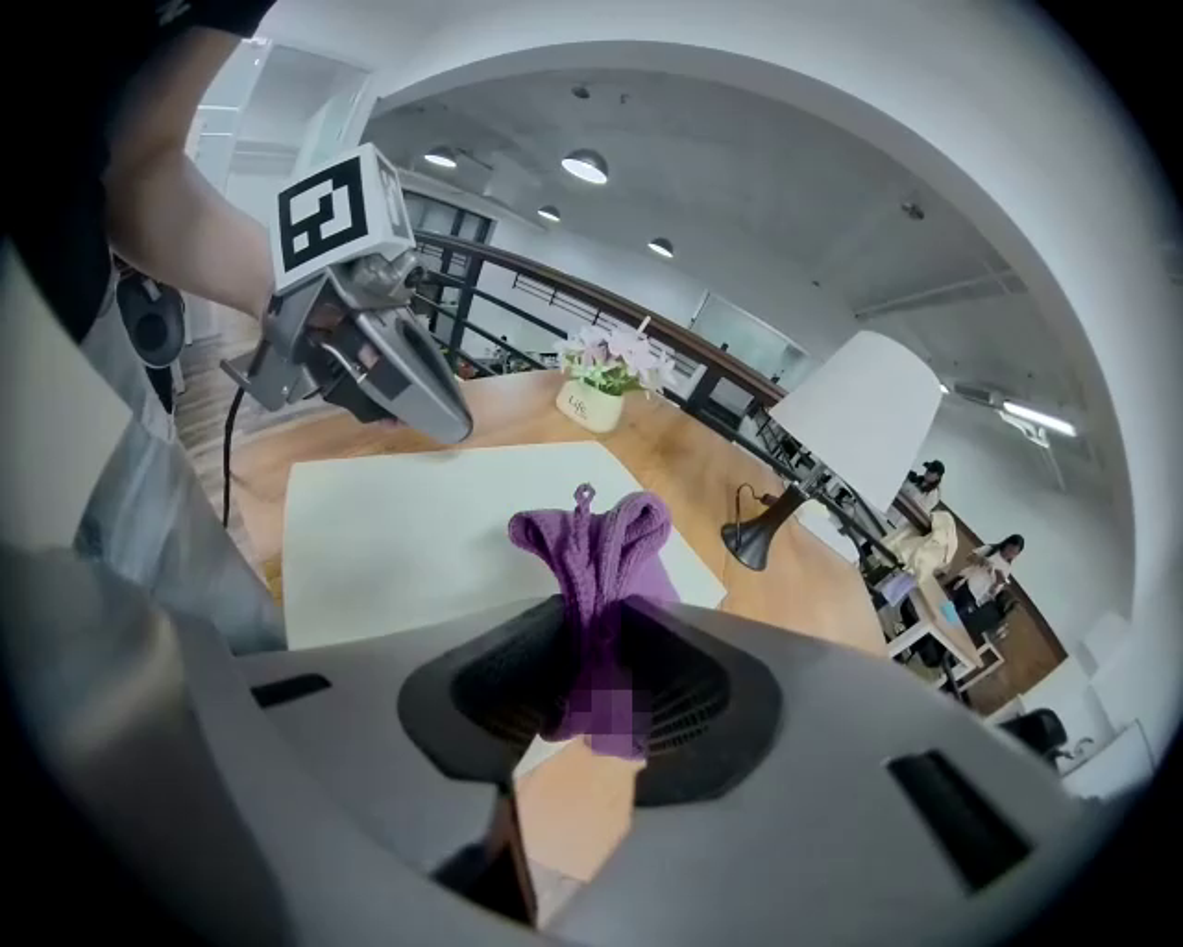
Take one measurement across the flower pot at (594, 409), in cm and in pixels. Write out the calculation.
Real size ≈ 12.0 cm
Edge pixels: (559, 396), (618, 418)
Size in the image = √((618 − 559)² + (418 − 396)²) = 63 px
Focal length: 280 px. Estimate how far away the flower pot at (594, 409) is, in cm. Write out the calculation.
Distance = focal length × real size / size in the image = 280 × 12.0 / 63 = 53.3 cm
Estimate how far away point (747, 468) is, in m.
0.765
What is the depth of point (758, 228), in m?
3.299
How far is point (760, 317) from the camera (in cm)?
456.2
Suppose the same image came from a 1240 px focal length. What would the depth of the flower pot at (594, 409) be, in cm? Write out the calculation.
Distance = focal length × real size / size in the image = 1240 × 12.0 / 63 = 236.2 cm
